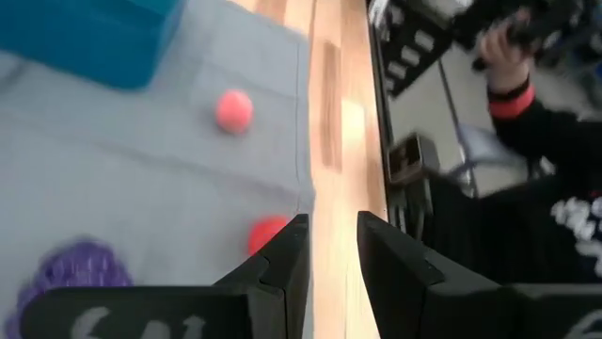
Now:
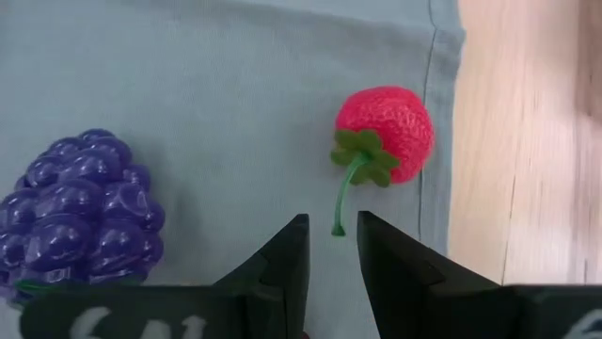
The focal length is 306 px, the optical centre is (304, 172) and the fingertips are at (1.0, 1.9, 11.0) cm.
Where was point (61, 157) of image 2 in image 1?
[67, 259]
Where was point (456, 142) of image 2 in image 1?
[314, 251]
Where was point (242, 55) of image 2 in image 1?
[181, 192]
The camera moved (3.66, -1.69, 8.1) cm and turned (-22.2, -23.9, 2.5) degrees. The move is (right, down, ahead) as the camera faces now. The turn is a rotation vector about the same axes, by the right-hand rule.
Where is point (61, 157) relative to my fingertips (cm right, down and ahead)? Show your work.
Same point in image 1: (67, 259)
Lens distortion: small
Corrected for the turn = (67, 259) rotated by (22.2, 23.9, -2.5) degrees = (234, 138)
Shift in x = 234 - 61 = 173 px
Pixels from centre = 234 - 304 = -70 px
Depth = (focal length * move right - pixels from centre * move ahead) / shift = (306 * 3.66 - (-70) * 8.1) / 173 = (1119.96 - (-567)) / 173 = 1686.96 / 173 = 9.8 cm
Right of the camera = (x - centre x) * depth / focal length = (61 - 304) * 9.8 / 306 = -7.8 cm
Down from the camera = (y - centre y) * depth / focal length = (157 - 172) * 9.8 / 306 = -0.5 cm
Offset = (right, down, depth) - fingertips = (-7.8, -0.5, 9.8) - (1.0, 1.9, 11.0) = (-8.8, -2.4, -1.2) cm
Is that point where the fingertips would close? no
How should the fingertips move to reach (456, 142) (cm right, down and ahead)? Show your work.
Same point in image 1: (314, 251)
Lens distortion: small, but the shift is too small to rely on once the turn is undone
Depth ≈ 14.4 cm
Right of the camera = (x - centre x) * depth / focal length = (456 - 304) * 14.4 / 306 = 7.2 cm
Down from the camera = (y - centre y) * depth / focal length = (142 - 172) * 14.4 / 306 = -1.4 cm
Offset = (right, down, depth) - fingertips = (7.2, -1.4, 14.4) - (1.0, 1.9, 11.0) = (6.2, -3.3, 3.4) cm
Is that point where the fingertips would close? no
